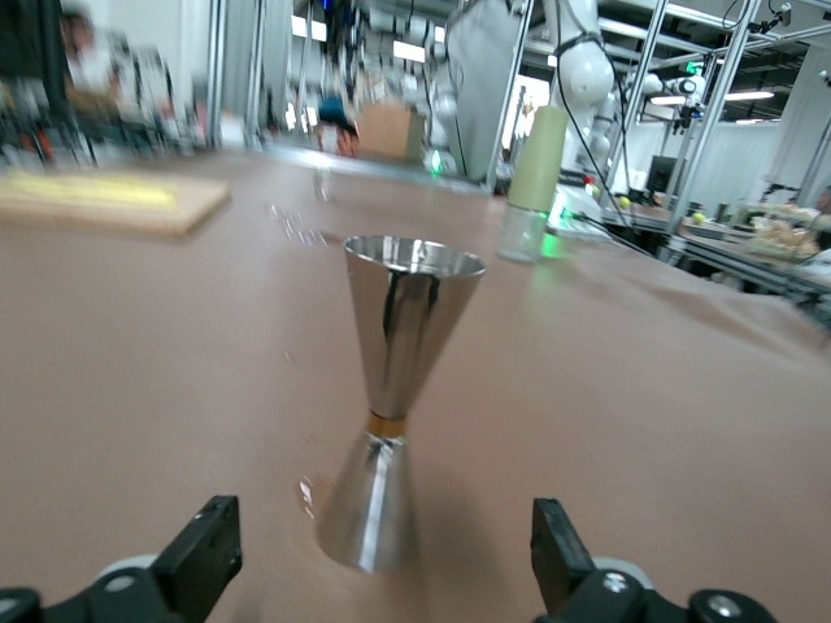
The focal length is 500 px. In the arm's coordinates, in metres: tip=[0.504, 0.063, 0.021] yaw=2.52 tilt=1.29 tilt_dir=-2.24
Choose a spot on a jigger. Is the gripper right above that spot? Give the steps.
Jigger: pixel (413, 286)
Where the gripper would land: (374, 586)
Gap right in the image ≈ -0.003 m
Gap up in the image ≈ 0.028 m
Image right, in the arm's axes = (cos(yaw), sin(yaw)) = (cos(2.52), sin(2.52)) = (-0.813, 0.582)
Image up, in the arm's axes = (-sin(yaw), cos(yaw)) = (-0.582, -0.813)
Move = gap right × image right + gap up × image up = -0.003 × (-0.813, 0.582) + 0.028 × (-0.582, -0.813) = (-0.014, -0.025) m
Goal = tip + move = (0.504, 0.063) + (-0.014, -0.025) = (0.490, 0.038) m
Length of the move = √((-0.014)² + (-0.025)²) = 0.029 m
Lined up (within 0.02 m)? 0.029 ≥ 0.02, so no
